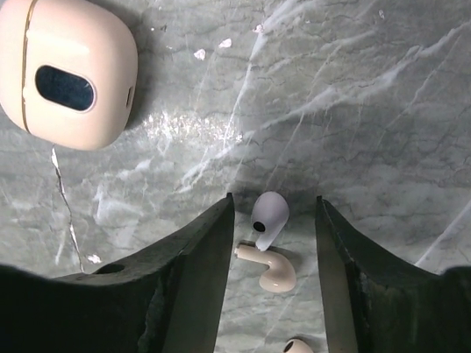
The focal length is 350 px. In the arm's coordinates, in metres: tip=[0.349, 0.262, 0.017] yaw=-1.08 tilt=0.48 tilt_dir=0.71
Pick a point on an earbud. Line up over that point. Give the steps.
Earbud: at (280, 278)
Going straight down, the gripper lands at: (272, 206)
Error right in the picture ≈ 0.003 m
Error up in the picture ≈ -0.038 m
Picture right, in the arm's axes = (cos(yaw), sin(yaw)) = (cos(-1.08), sin(-1.08)) = (0.471, -0.882)
Picture up, in the arm's axes = (-sin(yaw), cos(yaw)) = (0.882, 0.471)
Move = error right × picture right + error up × picture up = 0.003 × (0.471, -0.882) + (-0.038) × (0.882, 0.471) = (-0.032, -0.021) m
New position = tip + move = (0.349, 0.262) + (-0.032, -0.021) = (0.317, 0.241) m
Distance to move = √((-0.032)² + (-0.021)²) = 0.038 m
Lined up to begin with (within 0.02 m)? 0.038 ≥ 0.02, so no
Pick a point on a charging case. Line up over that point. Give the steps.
Charging case: at (69, 58)
Going straight down, the gripper lands at: (272, 206)
Error right in the picture ≈ -0.060 m
Error up in the picture ≈ 0.064 m
Picture right, in the arm's axes = (cos(yaw), sin(yaw)) = (cos(-1.08), sin(-1.08)) = (0.471, -0.882)
Picture up, in the arm's axes = (-sin(yaw), cos(yaw)) = (0.882, 0.471)
Move = error right × picture right + error up × picture up = -0.060 × (0.471, -0.882) + 0.064 × (0.882, 0.471) = (0.028, 0.083) m
New position = tip + move = (0.349, 0.262) + (0.028, 0.083) = (0.377, 0.345) m
Distance to move = √(0.028² + 0.083²) = 0.088 m
Lined up to begin with (within 0.02 m)? 0.088 ≥ 0.02, so no
